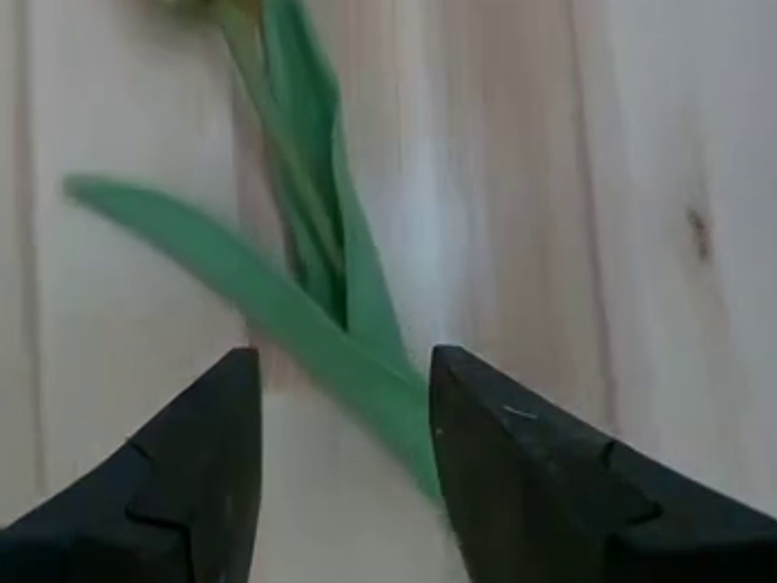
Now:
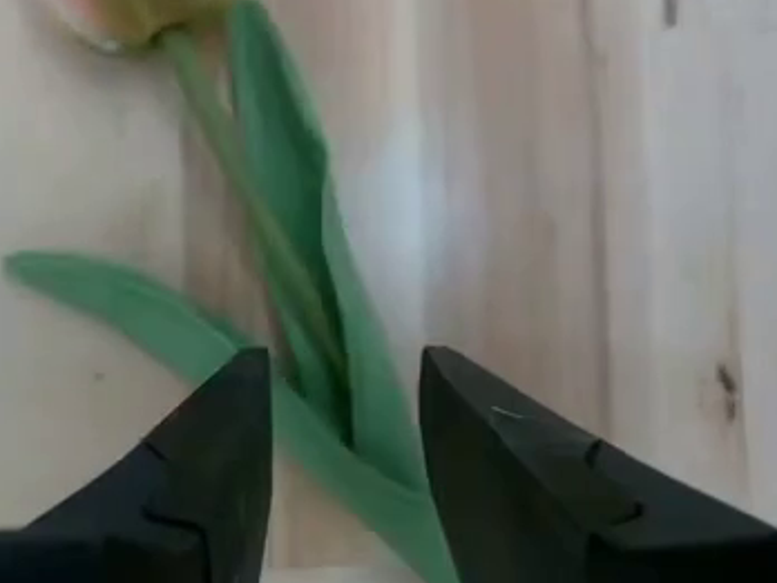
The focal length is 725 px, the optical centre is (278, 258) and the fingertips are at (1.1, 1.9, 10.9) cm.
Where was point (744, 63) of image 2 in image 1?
out of view
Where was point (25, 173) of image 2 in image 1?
[97, 109]
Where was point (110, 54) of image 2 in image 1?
[170, 3]
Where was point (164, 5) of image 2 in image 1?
out of view
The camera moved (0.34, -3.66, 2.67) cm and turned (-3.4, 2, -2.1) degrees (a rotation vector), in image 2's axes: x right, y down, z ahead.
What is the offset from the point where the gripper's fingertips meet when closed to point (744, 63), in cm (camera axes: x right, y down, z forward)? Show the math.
Same point in image 1: out of view, so can't triangulate
Depth ≈ 13.9 cm
Right of the camera ≈ 9.1 cm
Down from the camera ≈ -3.8 cm
From the fingertips = (right, down, depth) − fingertips = (9.1, -3.8, 13.9) − (1.1, 1.9, 10.9) = (8.0, -5.7, 3.0) cm
Between the fingers? no
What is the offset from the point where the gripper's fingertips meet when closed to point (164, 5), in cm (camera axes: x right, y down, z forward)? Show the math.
Same point in image 1: out of view, so can't triangulate
Depth ≈ 12.3 cm
Right of the camera = (x − centre x) × depth ÷ focal length = (164 − 278) × 12.3 ÷ 725 = -1.9 cm
Down from the camera = (y − centre y) × depth ÷ focal length = (5 − 258) × 12.3 ÷ 725 = -4.3 cm
From the fingertips = (right, down, depth) − fingertips = (-1.9, -4.3, 12.3) − (1.1, 1.9, 10.9) = (-3.0, -6.2, 1.4) cm
Between the fingers? no
